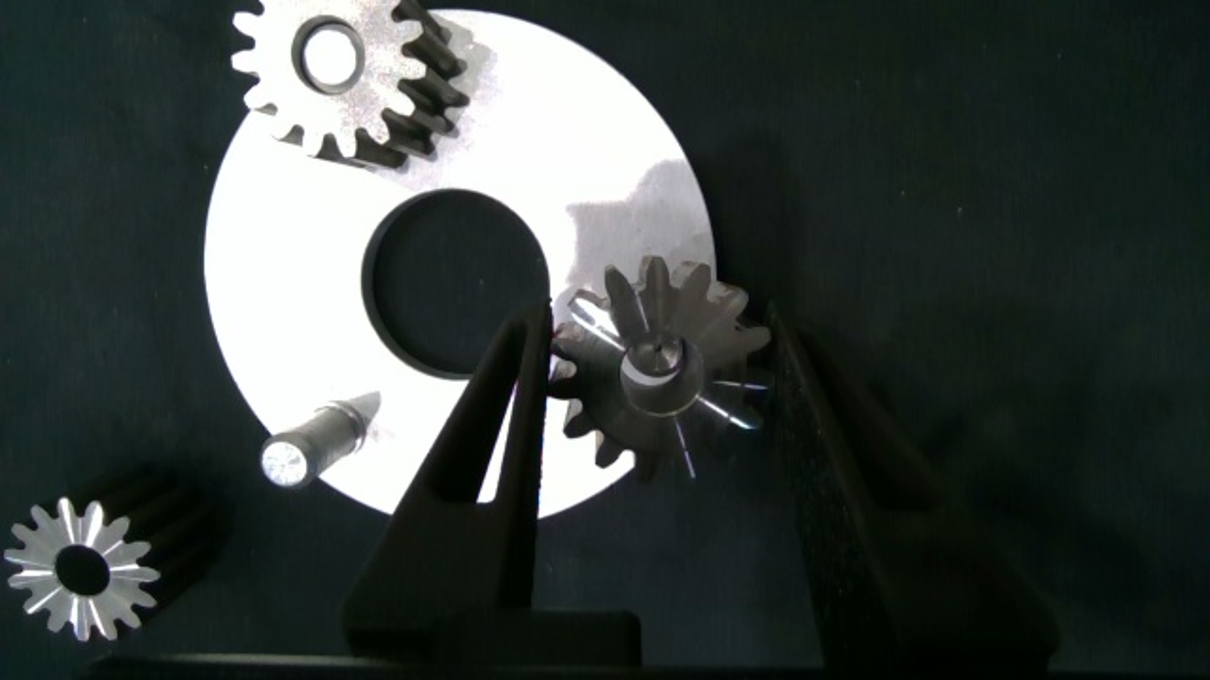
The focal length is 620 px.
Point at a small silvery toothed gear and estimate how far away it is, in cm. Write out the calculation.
Pixel: (656, 342)
Edges: (655, 473), (663, 262)
Span in pixels = √((663 − 655)² + (473 − 262)²) = 211 px
True span ≈ 4.2 cm
Depth = focal length × true span / span in pixels = 620 × 4.2 / 211 = 12.3 cm
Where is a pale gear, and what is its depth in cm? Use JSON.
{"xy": [72, 537], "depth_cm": 16.1}
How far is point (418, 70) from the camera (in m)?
0.125
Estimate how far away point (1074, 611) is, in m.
0.181
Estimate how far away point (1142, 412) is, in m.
0.169
